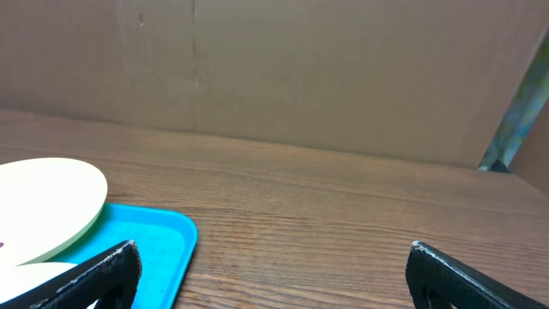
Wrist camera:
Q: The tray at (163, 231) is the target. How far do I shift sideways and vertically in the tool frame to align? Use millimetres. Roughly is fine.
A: 136 mm to the left / 159 mm down.
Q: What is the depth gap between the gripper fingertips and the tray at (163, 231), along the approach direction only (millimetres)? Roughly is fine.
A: 200 mm.
